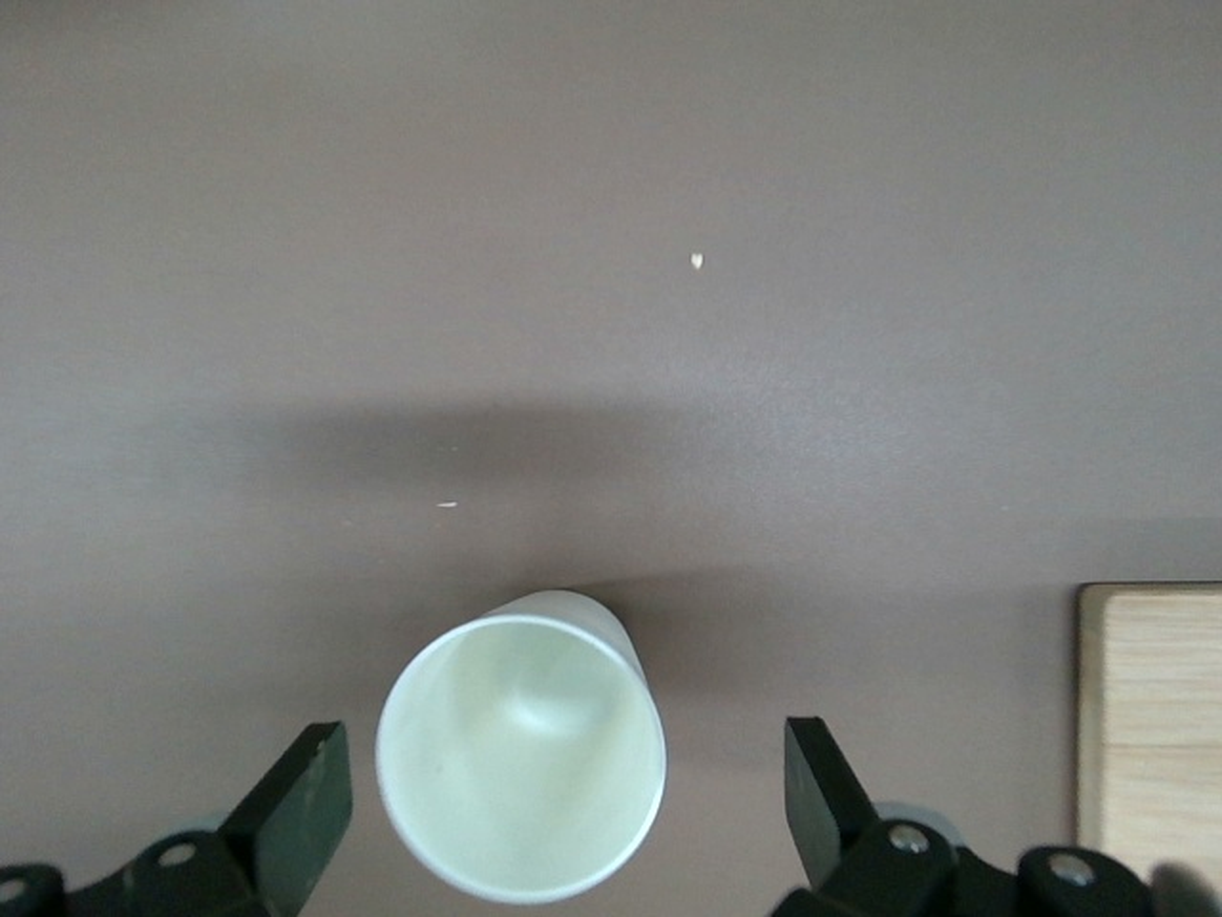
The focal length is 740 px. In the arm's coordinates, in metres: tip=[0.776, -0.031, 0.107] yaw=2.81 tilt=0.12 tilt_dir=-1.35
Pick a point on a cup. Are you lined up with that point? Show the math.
Cup: pixel (520, 763)
Spot straight below the gripper: (602, 620)
Offset right in the picture ≈ -0.025 m
Offset up in the picture ≈ -0.040 m
Picture right, in the arm's axes = (cos(yaw), sin(yaw)) = (cos(2.81), sin(2.81)) = (-0.946, 0.326)
Picture up, in the arm's axes = (-sin(yaw), cos(yaw)) = (-0.326, -0.946)
Move = offset right × picture right + offset up × picture up = -0.025 × (-0.946, 0.326) + (-0.040) × (-0.326, -0.946) = (0.037, 0.030) m
Goal = tip + move = (0.776, -0.031) + (0.037, 0.030) = (0.813, -0.001) m
Distance to move = √(0.037² + 0.030²) = 0.048 m
Lined up (within 0.02 m)? 0.048 ≥ 0.02, so no
